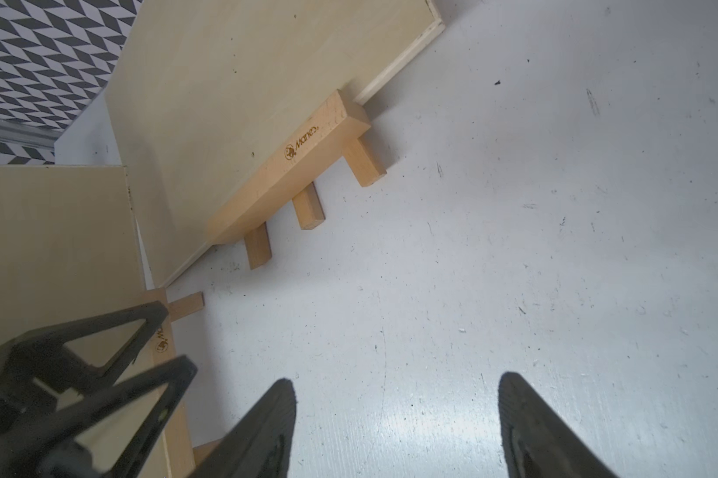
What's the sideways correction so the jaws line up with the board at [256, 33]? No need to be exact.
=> left 11 centimetres
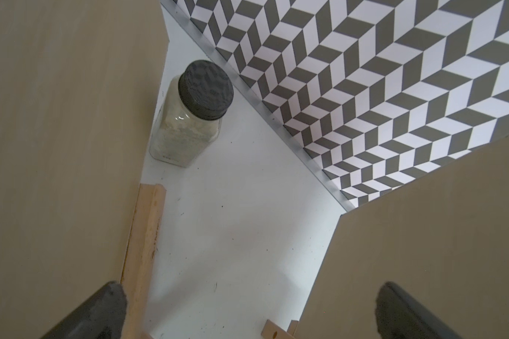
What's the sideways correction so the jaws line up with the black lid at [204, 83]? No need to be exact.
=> left 2 centimetres
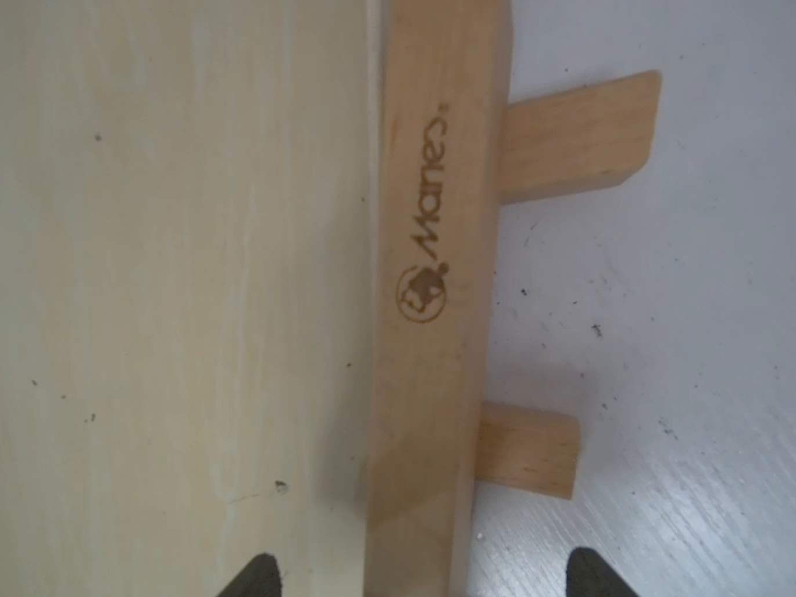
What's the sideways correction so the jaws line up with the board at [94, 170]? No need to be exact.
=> left 12 centimetres
